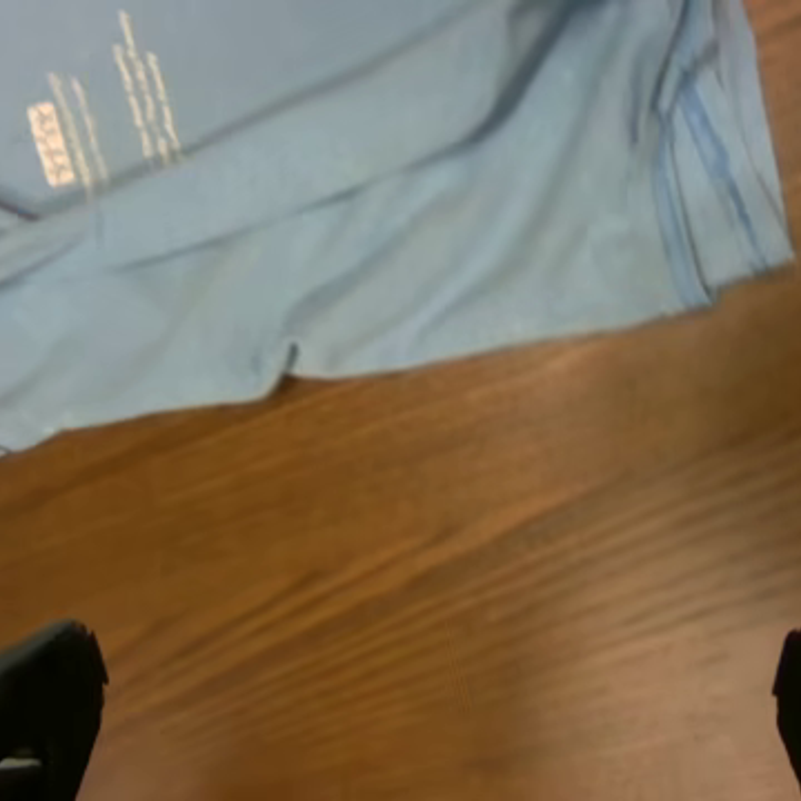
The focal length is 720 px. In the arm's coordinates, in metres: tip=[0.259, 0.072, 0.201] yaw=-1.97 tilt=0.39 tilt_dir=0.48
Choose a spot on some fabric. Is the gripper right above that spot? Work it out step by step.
Fabric: at (205, 199)
Going straight down, the gripper lands at: (598, 392)
Gap right in the image ~ -0.184 m
Gap up in the image ~ 0.080 m
Image right, in the arm's axes = (cos(yaw), sin(yaw)) = (cos(-1.97), sin(-1.97)) = (-0.389, -0.921)
Image up, in the arm's axes = (-sin(yaw), cos(yaw)) = (0.921, -0.389)
Move = gap right * image right + gap up * image up = -0.184 * (-0.389, -0.921) + 0.080 * (0.921, -0.389) = (0.145, 0.138) m
New position = tip + move = (0.259, 0.072) + (0.145, 0.138) = (0.404, 0.210) m
Distance to move = sqrt(0.145**2 + 0.138**2) = 0.200 m
Lined up (within 0.02 m)? 0.200 >= 0.02, so no
